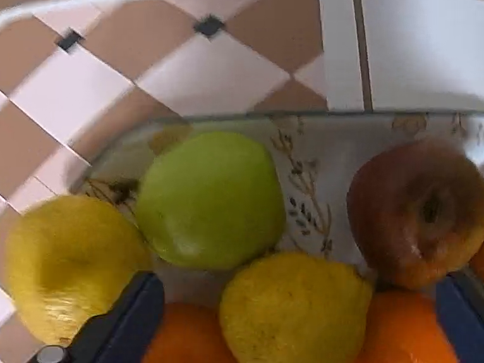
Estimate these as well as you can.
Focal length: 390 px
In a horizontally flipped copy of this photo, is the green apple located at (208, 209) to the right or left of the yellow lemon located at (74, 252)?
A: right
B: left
B
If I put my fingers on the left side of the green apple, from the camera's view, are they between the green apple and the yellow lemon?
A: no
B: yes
B
